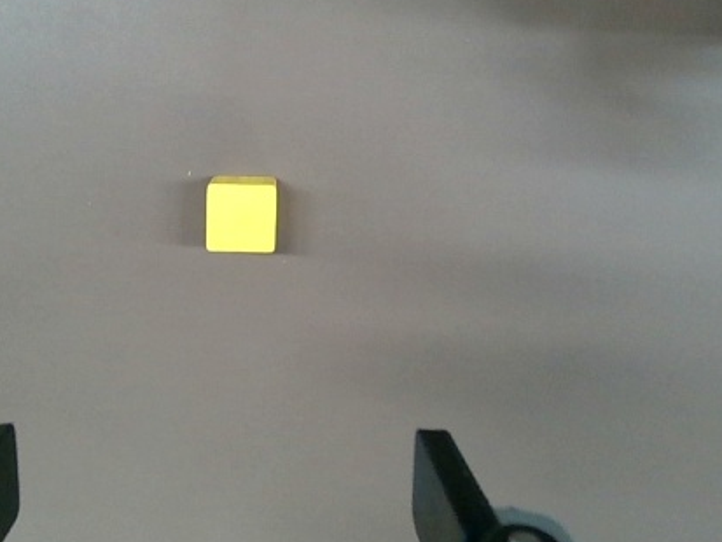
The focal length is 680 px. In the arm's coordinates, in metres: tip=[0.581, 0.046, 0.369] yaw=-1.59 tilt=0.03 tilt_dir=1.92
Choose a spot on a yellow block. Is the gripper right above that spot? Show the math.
Yellow block: at (240, 215)
Where the gripper would land: (258, 226)
Gap right in the picture ≈ -0.013 m
Gap up in the picture ≈ 0.009 m
Picture right, in the arm's axes = (cos(yaw), sin(yaw)) = (cos(-1.59), sin(-1.59)) = (-0.019, -1.000)
Picture up, in the arm's axes = (-sin(yaw), cos(yaw)) = (1.000, -0.019)
Move = gap right × picture right + gap up × picture up = -0.013 × (-0.019, -1.000) + 0.009 × (1.000, -0.019) = (0.009, 0.013) m
New position = tip + move = (0.581, 0.046) + (0.009, 0.013) = (0.590, 0.059) m
Distance to move = √(0.009² + 0.013²) = 0.016 m
Lined up (within 0.02 m)? 0.016 < 0.02, so yes
